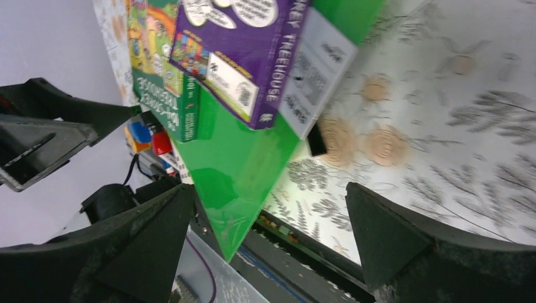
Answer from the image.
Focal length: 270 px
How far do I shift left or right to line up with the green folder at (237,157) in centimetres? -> 3.4cm to the left.
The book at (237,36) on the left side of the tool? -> Yes.
